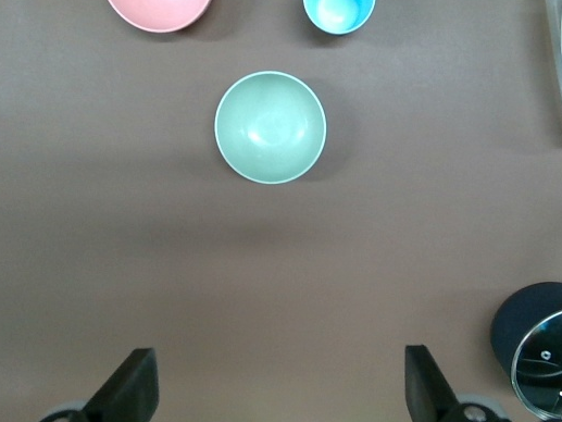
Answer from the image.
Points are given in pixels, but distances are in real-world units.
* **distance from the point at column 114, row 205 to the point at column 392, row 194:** 39.3 centimetres
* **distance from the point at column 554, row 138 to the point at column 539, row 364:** 29.9 centimetres
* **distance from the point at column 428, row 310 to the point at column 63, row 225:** 54.7 centimetres
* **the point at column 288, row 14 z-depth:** 52.4 centimetres
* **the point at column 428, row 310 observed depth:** 60.7 centimetres
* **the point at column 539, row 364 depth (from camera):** 53.3 centimetres
